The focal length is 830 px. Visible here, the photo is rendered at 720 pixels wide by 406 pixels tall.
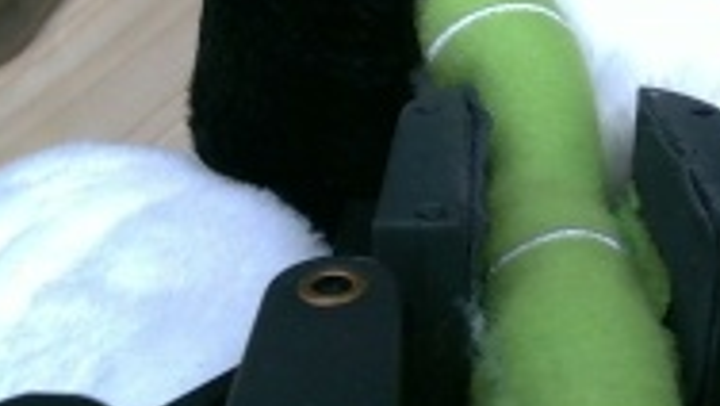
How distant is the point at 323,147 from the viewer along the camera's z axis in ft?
0.504

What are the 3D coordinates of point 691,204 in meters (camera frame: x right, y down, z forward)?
(0.034, 0.000, 0.081)

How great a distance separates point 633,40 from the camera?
0.127m

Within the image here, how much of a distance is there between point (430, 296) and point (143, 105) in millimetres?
172

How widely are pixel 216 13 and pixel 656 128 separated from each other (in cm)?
8.5

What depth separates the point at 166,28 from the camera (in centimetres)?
24.5

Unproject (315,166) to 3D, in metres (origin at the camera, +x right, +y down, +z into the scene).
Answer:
(-0.008, -0.007, 0.158)

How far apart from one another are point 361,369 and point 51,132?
0.191m

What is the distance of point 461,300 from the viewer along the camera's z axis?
0.259 feet

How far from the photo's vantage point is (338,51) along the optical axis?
143mm

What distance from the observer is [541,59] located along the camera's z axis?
10.7 cm

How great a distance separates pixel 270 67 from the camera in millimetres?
146

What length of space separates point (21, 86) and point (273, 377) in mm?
202

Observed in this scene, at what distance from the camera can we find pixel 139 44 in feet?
0.799

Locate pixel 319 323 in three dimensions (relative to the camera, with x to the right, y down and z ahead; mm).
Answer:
(-3, 10, 69)

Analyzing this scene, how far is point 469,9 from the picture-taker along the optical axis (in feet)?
0.381
